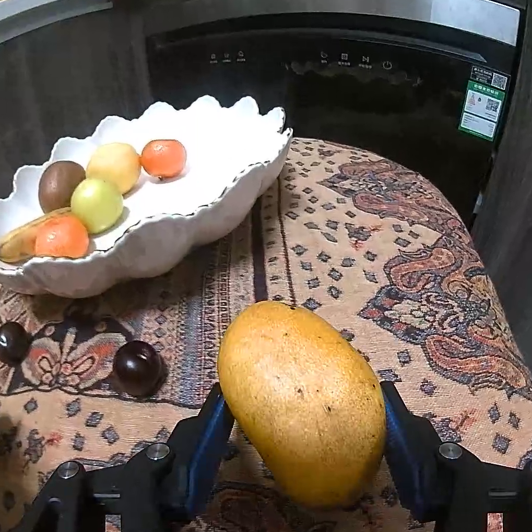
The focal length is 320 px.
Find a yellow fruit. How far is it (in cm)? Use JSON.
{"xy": [305, 397], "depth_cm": 9.2}
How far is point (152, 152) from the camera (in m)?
0.260
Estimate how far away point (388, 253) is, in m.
0.219
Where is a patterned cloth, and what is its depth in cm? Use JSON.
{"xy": [351, 237], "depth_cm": 23.4}
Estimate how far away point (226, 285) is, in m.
0.200
